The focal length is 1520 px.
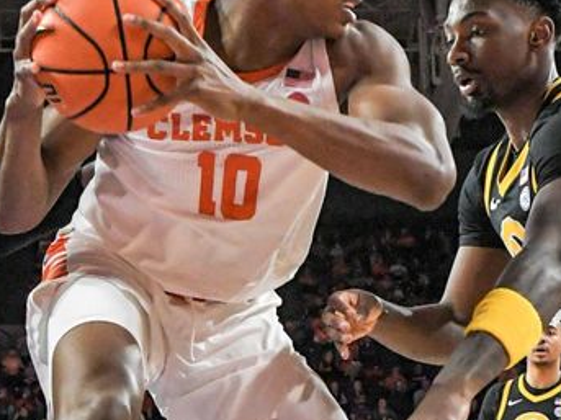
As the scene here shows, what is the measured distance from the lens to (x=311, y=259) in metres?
26.7

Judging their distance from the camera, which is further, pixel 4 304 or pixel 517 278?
pixel 4 304

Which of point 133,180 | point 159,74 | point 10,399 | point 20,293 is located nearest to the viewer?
point 159,74

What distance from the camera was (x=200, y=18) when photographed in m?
4.27

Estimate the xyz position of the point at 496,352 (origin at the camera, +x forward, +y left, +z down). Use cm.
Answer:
(364, -52, 34)

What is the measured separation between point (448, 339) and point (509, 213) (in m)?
0.44

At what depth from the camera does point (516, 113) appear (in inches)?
188

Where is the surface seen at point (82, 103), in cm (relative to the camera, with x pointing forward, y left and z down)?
(364, 48, -26)

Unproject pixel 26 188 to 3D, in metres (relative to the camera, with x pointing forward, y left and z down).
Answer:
(3.87, 0.65, -0.05)

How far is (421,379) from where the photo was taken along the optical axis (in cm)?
2362

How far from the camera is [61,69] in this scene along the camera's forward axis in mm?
3636

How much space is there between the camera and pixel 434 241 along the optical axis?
26665 mm

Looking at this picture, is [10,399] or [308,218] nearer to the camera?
[308,218]

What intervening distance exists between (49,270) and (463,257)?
5.31 ft

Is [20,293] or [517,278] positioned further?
[20,293]

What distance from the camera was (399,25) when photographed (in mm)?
24441

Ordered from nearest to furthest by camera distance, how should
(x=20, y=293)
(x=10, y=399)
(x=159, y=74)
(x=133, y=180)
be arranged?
(x=159, y=74)
(x=133, y=180)
(x=10, y=399)
(x=20, y=293)

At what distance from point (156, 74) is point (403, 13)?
20814 mm

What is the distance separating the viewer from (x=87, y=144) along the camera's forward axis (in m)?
4.04

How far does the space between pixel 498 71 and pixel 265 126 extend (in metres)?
1.49

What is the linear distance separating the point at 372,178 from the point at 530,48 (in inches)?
54.3

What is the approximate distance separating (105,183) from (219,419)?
0.72 meters

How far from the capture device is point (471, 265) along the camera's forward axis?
5103 millimetres
